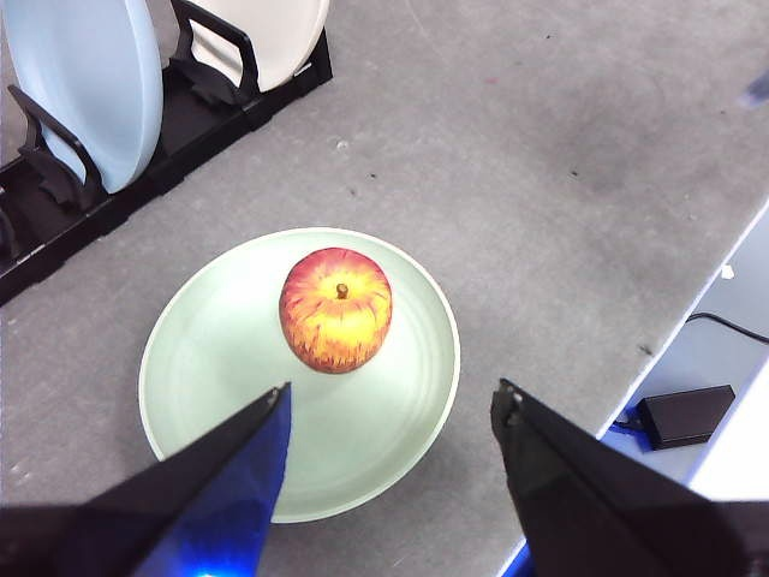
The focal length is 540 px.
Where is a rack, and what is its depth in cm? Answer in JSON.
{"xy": [54, 213], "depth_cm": 43.7}
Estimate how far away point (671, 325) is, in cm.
37.3
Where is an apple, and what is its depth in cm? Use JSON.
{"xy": [338, 295], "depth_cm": 32.0}
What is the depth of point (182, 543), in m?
0.077
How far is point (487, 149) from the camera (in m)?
0.471
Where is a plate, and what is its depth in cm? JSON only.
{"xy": [364, 423], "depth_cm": 33.9}
